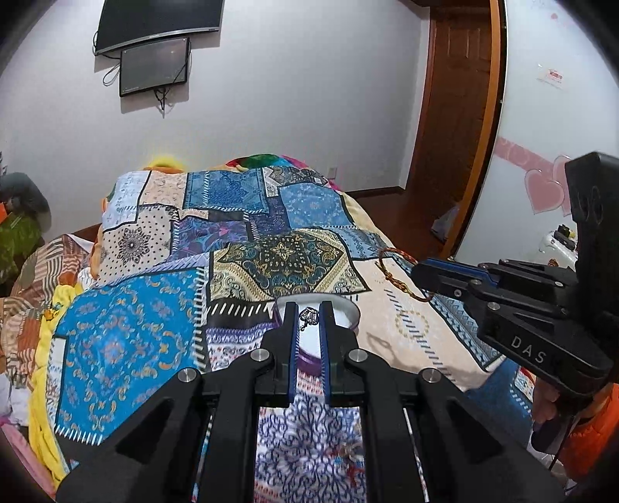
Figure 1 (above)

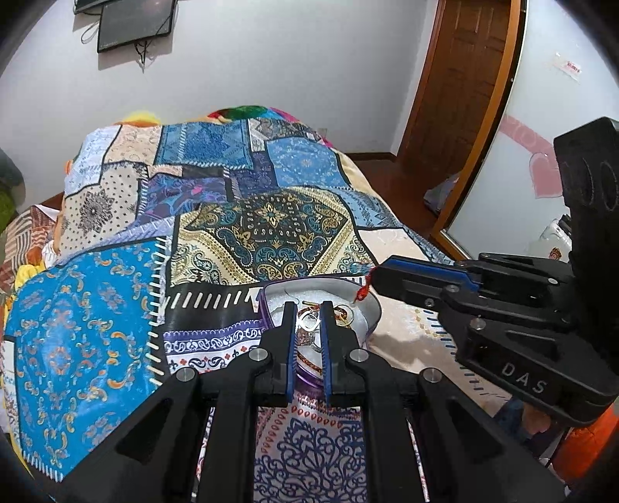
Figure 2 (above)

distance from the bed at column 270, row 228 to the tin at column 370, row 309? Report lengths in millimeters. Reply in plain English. Estimated: 136 millimetres.
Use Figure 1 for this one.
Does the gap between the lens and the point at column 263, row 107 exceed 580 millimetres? Yes.
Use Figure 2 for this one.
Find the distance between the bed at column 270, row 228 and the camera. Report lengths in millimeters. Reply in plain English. The bed at column 270, row 228 sits about 258 millimetres away.
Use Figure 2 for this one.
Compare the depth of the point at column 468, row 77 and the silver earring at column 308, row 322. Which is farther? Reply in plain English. It's the point at column 468, row 77.
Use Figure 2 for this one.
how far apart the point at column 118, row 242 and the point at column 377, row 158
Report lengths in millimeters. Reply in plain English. I get 2226 millimetres.
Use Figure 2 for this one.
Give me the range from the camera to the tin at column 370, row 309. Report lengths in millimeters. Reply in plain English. About 195 millimetres from the camera.
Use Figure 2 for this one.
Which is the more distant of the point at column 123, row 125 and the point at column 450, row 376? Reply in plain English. Looks like the point at column 123, row 125.
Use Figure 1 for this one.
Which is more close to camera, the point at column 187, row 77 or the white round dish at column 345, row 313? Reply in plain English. The closer one is the white round dish at column 345, row 313.
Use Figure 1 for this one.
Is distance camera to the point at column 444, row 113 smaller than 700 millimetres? No.
